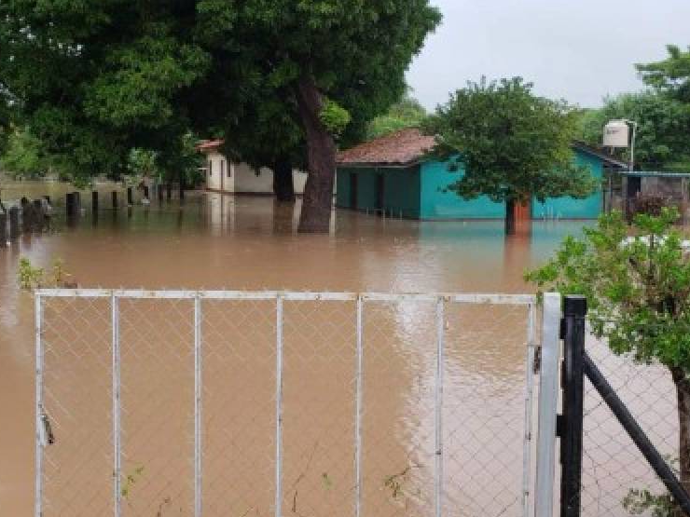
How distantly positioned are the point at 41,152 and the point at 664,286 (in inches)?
858

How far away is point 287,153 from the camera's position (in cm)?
3029

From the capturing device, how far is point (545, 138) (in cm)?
2363

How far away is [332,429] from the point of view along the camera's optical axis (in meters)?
7.48

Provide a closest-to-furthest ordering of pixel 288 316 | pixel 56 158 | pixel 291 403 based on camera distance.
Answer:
pixel 291 403, pixel 288 316, pixel 56 158

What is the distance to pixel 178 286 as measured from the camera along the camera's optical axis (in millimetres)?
15468

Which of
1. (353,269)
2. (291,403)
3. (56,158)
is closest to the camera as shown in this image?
(291,403)

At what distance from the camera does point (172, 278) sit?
644 inches

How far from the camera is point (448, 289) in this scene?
15553mm

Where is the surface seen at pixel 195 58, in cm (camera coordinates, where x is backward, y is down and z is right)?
(-2081, -475, -355)

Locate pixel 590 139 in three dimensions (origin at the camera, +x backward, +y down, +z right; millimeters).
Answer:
(-44618, -6032, 12410)

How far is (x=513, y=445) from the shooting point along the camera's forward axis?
7.17 meters

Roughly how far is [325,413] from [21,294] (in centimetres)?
819

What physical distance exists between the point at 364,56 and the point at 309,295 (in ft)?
61.4

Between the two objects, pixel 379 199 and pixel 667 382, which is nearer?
pixel 667 382

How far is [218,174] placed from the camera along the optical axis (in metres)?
54.6

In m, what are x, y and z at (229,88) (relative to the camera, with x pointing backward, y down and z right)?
(-23.29, -4.52, -3.05)

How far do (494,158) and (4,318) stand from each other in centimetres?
1496

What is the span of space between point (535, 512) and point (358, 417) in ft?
3.61

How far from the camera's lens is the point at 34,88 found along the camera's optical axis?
2200 centimetres

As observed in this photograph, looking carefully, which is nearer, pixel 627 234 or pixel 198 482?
pixel 198 482

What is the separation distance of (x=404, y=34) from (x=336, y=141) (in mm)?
6002

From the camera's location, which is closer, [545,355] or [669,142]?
[545,355]
